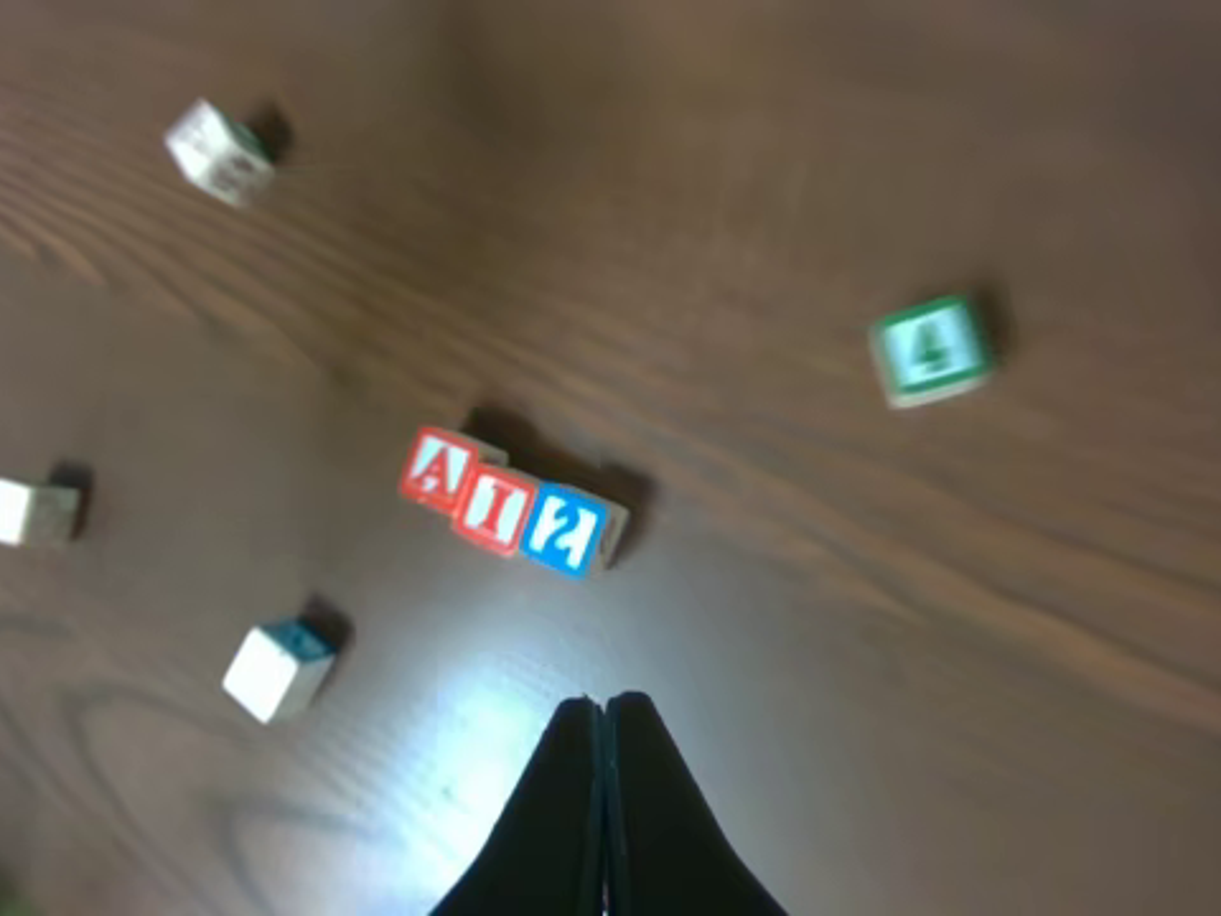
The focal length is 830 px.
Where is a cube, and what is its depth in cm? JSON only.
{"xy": [220, 153], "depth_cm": 39.5}
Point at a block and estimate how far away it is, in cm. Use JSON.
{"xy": [932, 354], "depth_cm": 28.5}
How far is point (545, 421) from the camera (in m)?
0.363
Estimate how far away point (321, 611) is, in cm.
39.3
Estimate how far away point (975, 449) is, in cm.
30.6
